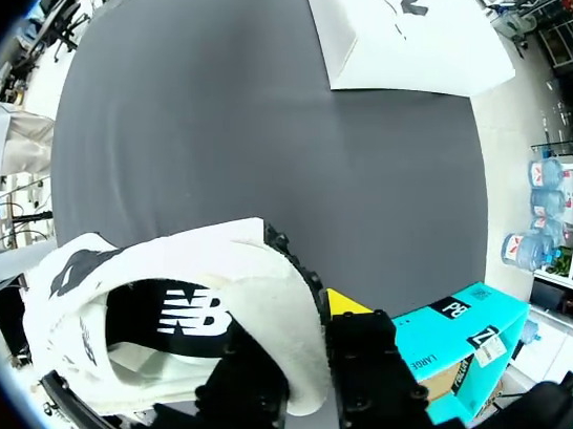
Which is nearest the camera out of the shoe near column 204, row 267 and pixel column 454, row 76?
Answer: Looks like the shoe near column 204, row 267.
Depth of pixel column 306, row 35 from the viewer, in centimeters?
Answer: It's about 27.8 centimeters away.
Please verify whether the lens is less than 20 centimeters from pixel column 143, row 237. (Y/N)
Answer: N
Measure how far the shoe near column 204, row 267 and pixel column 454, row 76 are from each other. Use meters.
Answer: They're about 0.381 meters apart.
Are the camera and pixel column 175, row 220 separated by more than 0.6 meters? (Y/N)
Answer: N
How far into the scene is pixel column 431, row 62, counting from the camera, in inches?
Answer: 7.2 inches.
